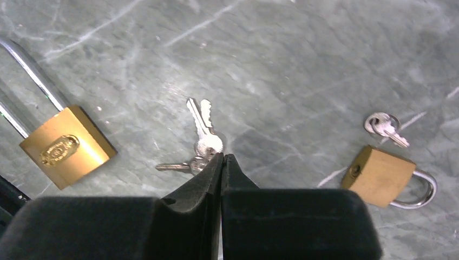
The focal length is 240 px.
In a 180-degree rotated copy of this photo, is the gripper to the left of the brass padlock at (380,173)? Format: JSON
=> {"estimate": "no"}
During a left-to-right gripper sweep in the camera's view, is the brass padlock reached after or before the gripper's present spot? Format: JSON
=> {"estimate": "after"}
